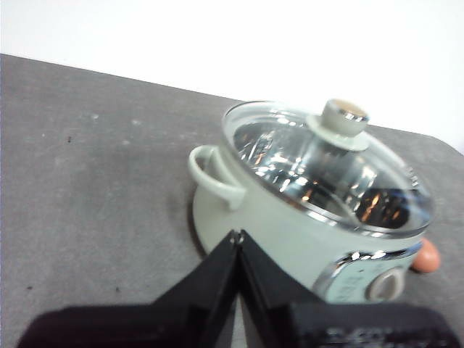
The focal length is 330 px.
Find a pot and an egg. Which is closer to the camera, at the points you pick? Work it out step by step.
Pot: at (290, 232), depth ≈ 27.3 cm
Egg: at (426, 256), depth ≈ 45.5 cm
Depths: 27.3 < 45.5
Closer: pot
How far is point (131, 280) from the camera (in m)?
0.321
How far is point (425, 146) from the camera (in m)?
0.951
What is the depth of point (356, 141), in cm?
32.5
